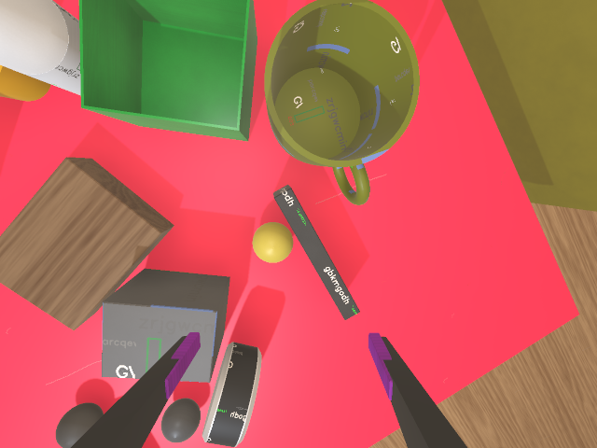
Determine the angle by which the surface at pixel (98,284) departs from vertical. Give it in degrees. Approx. 90°.
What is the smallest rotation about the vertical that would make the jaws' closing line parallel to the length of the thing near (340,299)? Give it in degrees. Approx. 61°.
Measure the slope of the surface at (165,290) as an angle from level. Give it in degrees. Approx. 90°.
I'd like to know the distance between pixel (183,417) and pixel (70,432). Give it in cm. Approx. 10.6 centimetres.
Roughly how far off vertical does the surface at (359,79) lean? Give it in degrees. Approx. 3°.
